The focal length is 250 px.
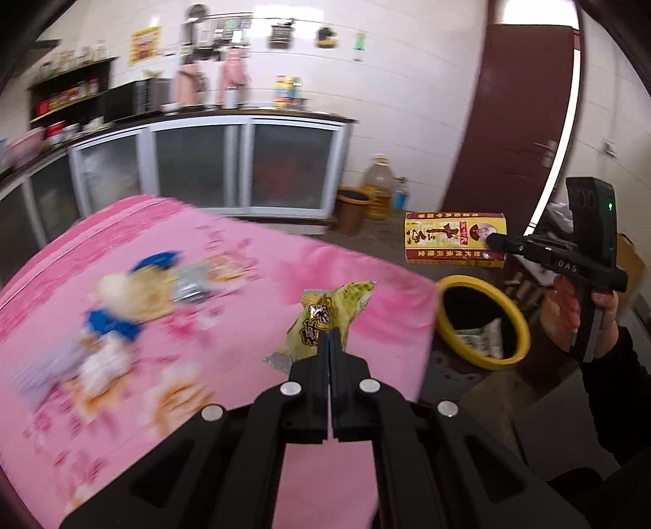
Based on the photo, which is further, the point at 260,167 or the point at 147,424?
the point at 260,167

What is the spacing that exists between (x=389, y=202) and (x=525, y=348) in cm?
161.7

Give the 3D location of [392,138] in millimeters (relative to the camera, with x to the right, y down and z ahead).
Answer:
(527, -1085, 1701)

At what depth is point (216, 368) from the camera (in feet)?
0.808

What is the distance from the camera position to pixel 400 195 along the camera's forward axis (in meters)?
1.904

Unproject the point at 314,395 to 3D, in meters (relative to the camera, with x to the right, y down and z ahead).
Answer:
(-0.004, 0.040, 0.079)

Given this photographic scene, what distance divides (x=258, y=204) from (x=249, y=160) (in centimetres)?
27.4

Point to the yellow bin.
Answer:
(484,326)

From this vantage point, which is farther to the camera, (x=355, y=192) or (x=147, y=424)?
(x=355, y=192)

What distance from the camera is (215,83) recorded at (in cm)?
116.5

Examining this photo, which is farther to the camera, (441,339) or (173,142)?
(173,142)

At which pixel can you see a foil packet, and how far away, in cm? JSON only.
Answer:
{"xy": [191, 283], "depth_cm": 33.4}

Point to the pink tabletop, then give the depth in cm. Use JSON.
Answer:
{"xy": [244, 277], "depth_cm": 37.4}

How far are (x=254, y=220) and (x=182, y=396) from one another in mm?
1302

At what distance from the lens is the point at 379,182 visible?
173.2 cm

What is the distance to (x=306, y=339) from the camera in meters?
0.142

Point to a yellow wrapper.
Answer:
(330, 322)

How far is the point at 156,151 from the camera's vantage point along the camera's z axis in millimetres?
988

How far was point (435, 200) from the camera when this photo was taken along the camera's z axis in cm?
212.3

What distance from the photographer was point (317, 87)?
4.495ft

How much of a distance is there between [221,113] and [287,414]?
1326mm
